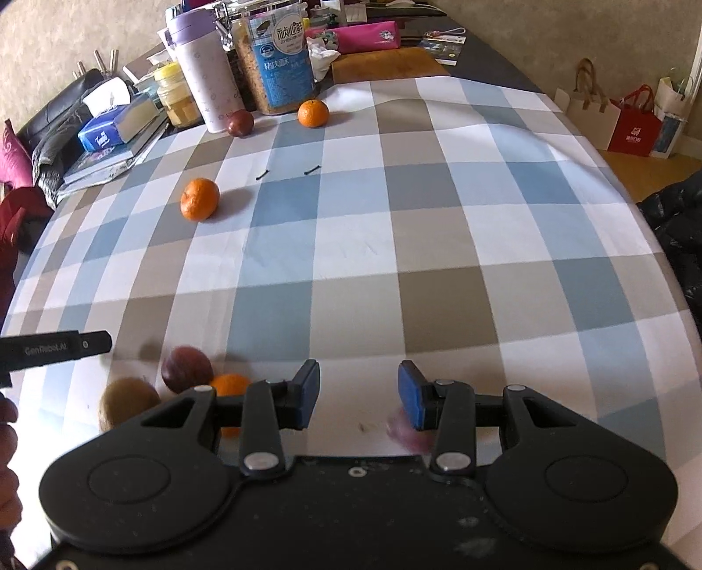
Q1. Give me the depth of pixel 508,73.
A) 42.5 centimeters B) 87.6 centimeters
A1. A)

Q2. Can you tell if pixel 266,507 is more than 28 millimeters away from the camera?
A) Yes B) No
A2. A)

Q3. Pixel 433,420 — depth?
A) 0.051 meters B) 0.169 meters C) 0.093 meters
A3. C)

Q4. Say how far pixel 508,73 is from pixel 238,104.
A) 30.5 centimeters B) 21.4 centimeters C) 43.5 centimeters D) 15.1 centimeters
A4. C)

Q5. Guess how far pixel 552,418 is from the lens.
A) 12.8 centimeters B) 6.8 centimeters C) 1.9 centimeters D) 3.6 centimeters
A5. B)

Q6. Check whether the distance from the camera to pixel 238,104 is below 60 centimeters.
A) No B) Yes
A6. B)

